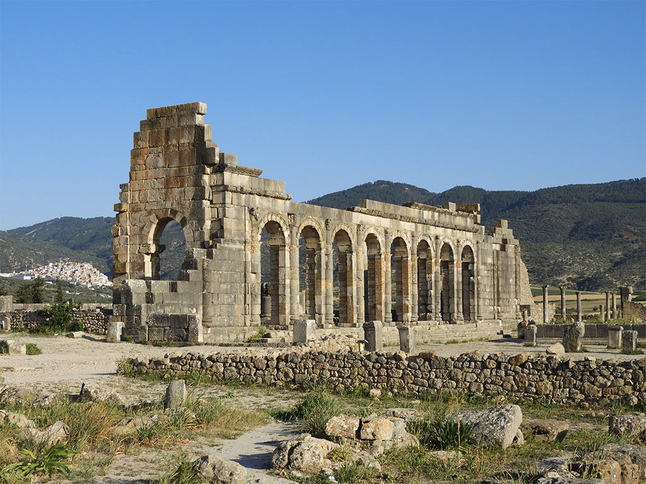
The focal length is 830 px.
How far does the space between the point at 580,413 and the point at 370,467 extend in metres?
4.61

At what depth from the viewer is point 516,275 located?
47.4 metres

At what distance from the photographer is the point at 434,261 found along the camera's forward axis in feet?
125

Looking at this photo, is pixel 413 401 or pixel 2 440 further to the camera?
pixel 413 401

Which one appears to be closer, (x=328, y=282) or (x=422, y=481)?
(x=422, y=481)

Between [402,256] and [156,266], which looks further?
[402,256]

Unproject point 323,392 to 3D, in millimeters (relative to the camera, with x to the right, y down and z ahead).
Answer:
(14, 2233, 12273)

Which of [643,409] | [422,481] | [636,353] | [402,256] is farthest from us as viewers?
[402,256]

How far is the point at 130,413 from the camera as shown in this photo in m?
10.9

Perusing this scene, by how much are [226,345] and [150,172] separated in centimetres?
842

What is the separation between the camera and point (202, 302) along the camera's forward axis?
81.7 ft

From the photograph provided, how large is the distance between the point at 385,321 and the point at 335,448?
25.0 metres

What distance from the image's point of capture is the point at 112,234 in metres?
28.9

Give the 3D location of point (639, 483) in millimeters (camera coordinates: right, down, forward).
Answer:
(3180, 2432, 8312)

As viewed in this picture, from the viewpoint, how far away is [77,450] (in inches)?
354

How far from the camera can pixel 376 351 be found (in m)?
14.0

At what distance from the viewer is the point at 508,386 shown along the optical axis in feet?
42.0

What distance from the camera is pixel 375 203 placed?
33.5 m

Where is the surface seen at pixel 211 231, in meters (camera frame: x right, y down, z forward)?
(-3.50, -0.33, 25.86)

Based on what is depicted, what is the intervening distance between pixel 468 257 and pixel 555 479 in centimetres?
3459

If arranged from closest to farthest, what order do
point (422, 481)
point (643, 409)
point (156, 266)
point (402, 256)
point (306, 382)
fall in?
1. point (422, 481)
2. point (643, 409)
3. point (306, 382)
4. point (156, 266)
5. point (402, 256)

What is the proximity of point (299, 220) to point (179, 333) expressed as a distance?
7.86 meters

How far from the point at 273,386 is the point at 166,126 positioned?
14.6 m
